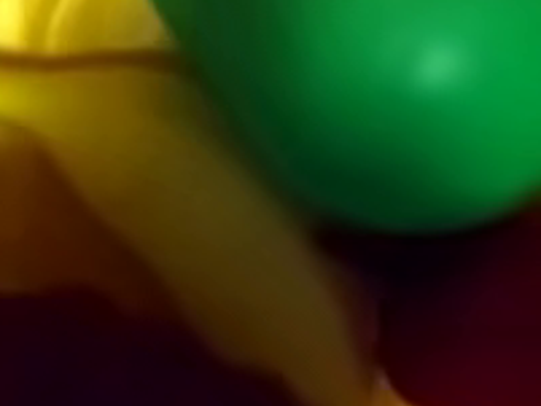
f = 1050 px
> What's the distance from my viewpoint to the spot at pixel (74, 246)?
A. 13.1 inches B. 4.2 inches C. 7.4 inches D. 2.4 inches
C
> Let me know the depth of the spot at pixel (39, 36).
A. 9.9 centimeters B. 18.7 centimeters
B
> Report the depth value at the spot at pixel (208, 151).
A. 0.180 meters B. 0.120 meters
A
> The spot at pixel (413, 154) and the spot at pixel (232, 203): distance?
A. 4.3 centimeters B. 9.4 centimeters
A
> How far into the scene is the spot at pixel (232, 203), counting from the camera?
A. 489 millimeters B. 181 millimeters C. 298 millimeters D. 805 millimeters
B
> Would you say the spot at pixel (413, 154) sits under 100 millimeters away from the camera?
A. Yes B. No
B
